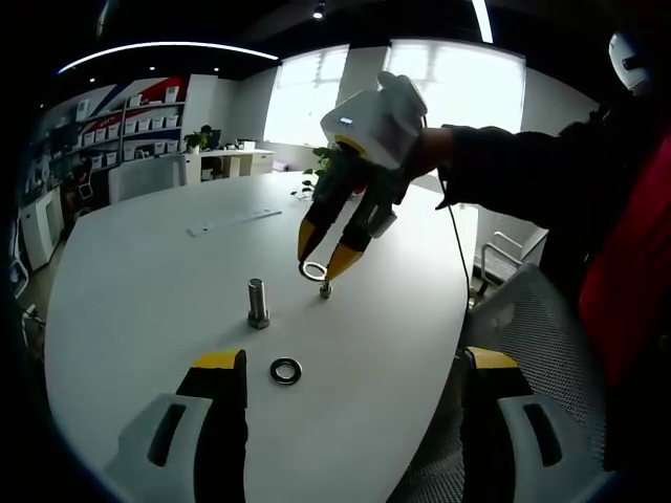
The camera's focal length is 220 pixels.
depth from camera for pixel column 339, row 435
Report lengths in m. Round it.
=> 0.17 metres.
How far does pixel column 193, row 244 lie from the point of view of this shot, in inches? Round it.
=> 16 inches.
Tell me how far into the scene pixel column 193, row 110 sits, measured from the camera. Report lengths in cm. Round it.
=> 301 centimetres.
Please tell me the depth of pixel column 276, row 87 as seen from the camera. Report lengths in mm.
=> 3173 millimetres.
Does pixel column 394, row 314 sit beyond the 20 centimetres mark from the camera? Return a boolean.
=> True
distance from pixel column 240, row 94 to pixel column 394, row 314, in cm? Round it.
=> 558 centimetres.
